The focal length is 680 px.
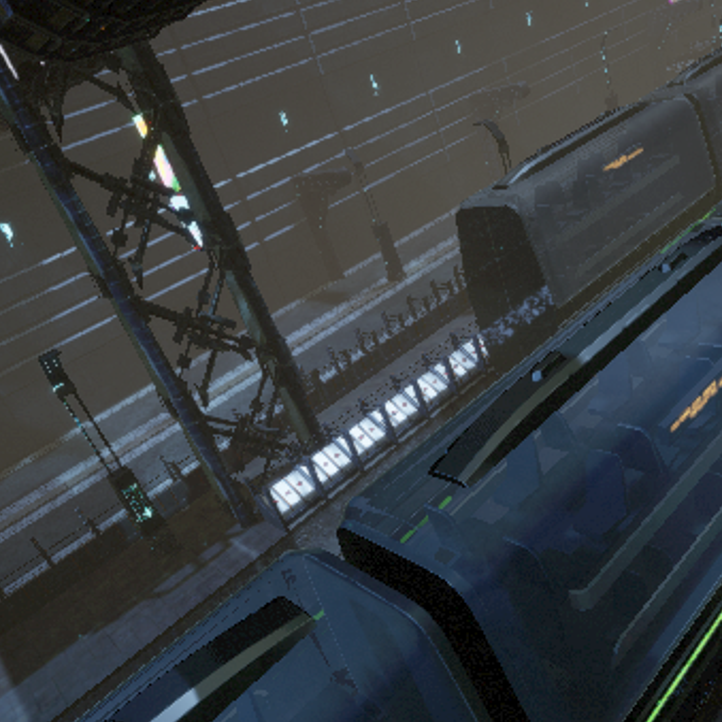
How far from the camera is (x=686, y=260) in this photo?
8.71 meters

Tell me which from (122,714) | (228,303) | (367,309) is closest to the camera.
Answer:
(122,714)

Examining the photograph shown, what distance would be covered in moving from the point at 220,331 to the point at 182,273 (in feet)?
46.7

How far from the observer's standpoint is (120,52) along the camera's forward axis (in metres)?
14.4

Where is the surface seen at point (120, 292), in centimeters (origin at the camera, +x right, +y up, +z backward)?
(-470, 130, -1399)

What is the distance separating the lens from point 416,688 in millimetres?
6419

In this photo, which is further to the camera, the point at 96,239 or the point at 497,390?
the point at 497,390

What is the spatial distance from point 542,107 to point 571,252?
82.5 ft

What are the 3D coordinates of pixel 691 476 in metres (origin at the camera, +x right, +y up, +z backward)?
(3.83, -1.33, -7.54)

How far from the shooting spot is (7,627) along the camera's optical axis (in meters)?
16.0

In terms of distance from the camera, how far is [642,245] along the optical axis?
698 inches

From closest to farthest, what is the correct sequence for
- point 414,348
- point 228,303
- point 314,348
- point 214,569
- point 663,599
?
point 663,599, point 214,569, point 414,348, point 314,348, point 228,303

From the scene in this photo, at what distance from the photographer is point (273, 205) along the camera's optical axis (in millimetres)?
30847

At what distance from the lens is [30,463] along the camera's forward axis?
2524 cm

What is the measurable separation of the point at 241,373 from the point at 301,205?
959 centimetres

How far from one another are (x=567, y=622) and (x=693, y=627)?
5.74ft

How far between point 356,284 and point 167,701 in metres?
26.7

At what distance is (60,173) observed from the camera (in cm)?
1306

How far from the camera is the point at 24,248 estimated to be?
25.4 meters

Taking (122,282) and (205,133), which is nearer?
(122,282)

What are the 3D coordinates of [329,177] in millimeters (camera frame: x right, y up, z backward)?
(-1201, 7517, -29044)

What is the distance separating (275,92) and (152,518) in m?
20.9

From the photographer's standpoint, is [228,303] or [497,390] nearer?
[497,390]
